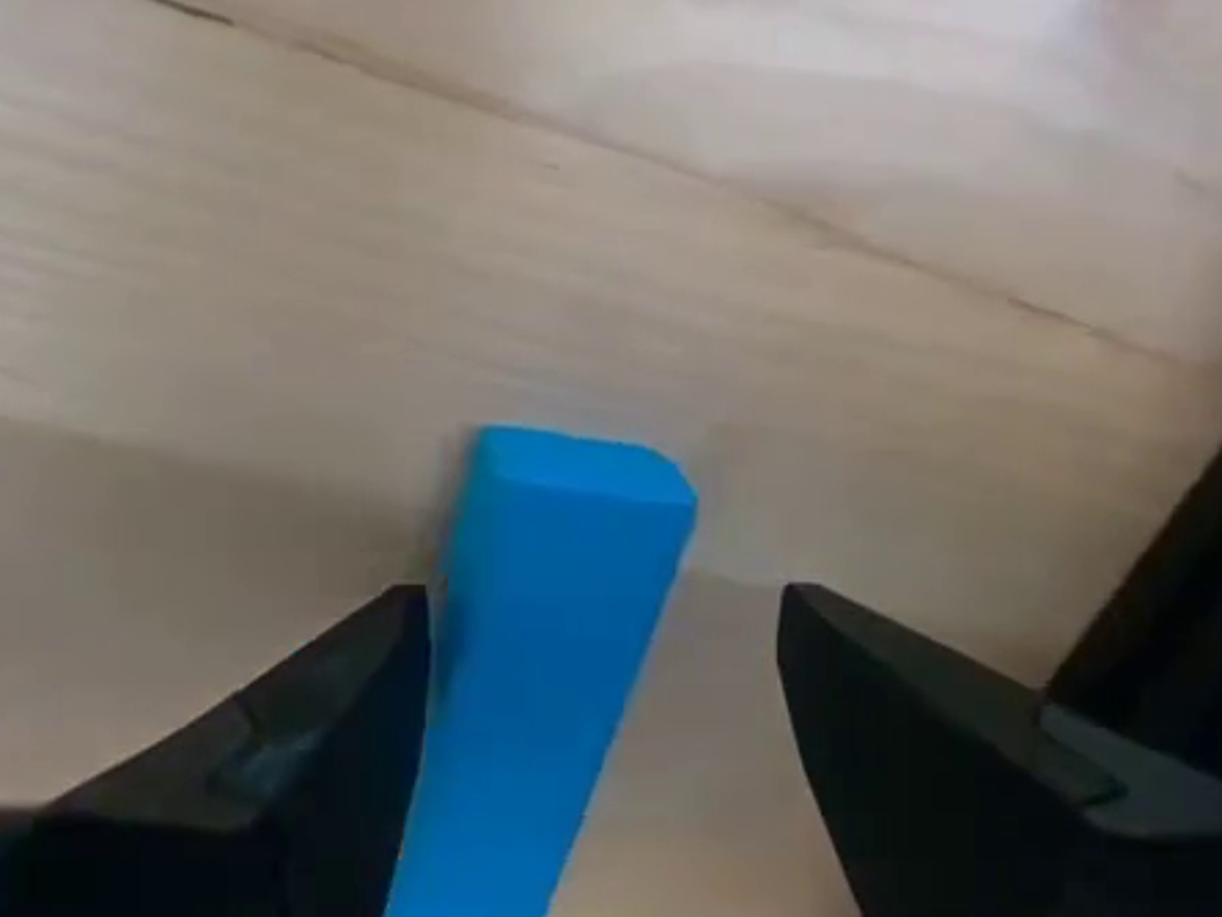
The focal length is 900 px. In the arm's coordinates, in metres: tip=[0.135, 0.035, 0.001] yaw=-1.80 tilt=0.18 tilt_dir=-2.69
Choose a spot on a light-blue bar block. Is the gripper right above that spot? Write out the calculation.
Light-blue bar block: pixel (575, 517)
Where the gripper would land: (624, 625)
Error right in the picture: about -0.007 m
Error up in the picture: about 0.015 m
Picture right, in the arm's axes = (cos(yaw), sin(yaw)) = (cos(-1.80), sin(-1.80)) = (-0.227, -0.974)
Picture up, in the arm's axes = (-sin(yaw), cos(yaw)) = (0.974, -0.227)
Move = error right * picture right + error up * picture up = -0.007 * (-0.227, -0.974) + 0.015 * (0.974, -0.227) = (0.016, 0.003) m
Goal = tip + move = (0.135, 0.035) + (0.016, 0.003) = (0.151, 0.038) m
Distance to move = sqrt(0.016^2 + 0.003^2) = 0.016 m
Lined up (within 0.02 m)? 0.016 < 0.02, so yes
